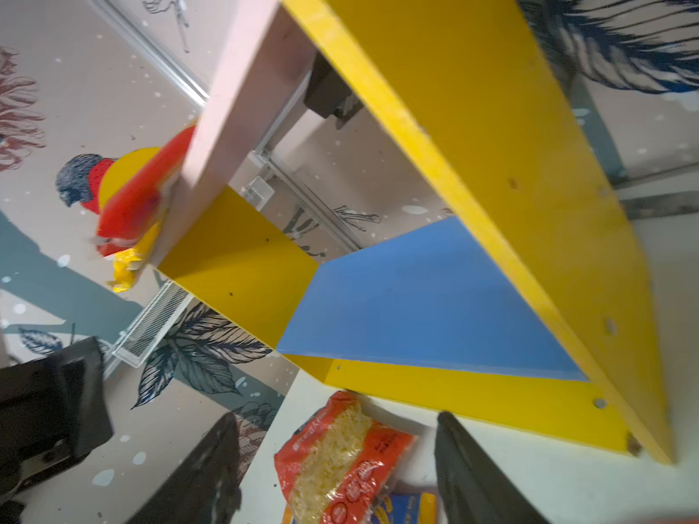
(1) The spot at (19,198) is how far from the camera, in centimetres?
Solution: The depth of the spot at (19,198) is 53.8 centimetres.
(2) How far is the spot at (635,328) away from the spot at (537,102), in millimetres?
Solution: Measured in 3D, the distance from the spot at (635,328) to the spot at (537,102) is 192 millimetres.
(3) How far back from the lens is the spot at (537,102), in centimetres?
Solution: From the lens, the spot at (537,102) is about 20.9 centimetres away.
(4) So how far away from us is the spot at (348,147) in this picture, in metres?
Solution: From the lens, the spot at (348,147) is about 0.666 metres away.
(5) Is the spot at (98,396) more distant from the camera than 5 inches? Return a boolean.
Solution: true
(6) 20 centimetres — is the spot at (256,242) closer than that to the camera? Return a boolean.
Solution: false
